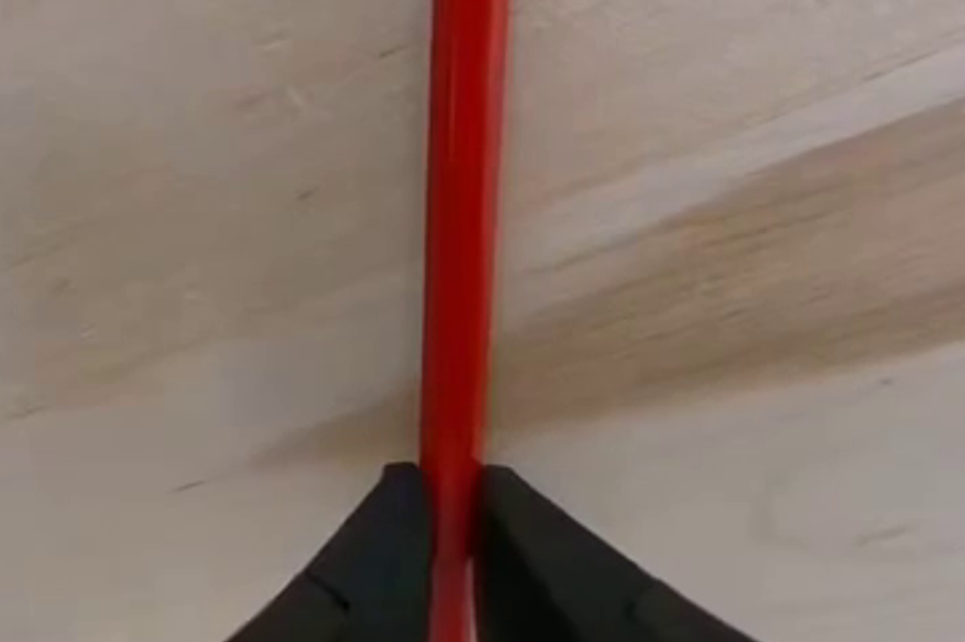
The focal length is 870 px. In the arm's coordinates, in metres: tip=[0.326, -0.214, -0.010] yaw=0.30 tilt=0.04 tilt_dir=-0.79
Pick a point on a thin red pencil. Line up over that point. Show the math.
Thin red pencil: pixel (452, 347)
Where the gripper would land: (464, 506)
Offset right in the image: about -0.002 m
Offset up in the image: about 0.023 m
Image right, in the arm's axes = (cos(yaw), sin(yaw)) = (cos(0.30), sin(0.30)) = (0.955, 0.296)
Image up, in the arm's axes = (-sin(yaw), cos(yaw)) = (-0.296, 0.955)
Move = offset right * image right + offset up * image up = -0.002 * (0.955, 0.296) + 0.023 * (-0.296, 0.955) = (-0.009, 0.021) m
Target = tip + move = (0.326, -0.214) + (-0.009, 0.021) = (0.317, -0.193) m
Length of the move = sqrt((-0.009)^2 + 0.021^2) = 0.023 m
Lined up before the move (within 0.02 m)? 0.023 >= 0.02, so no
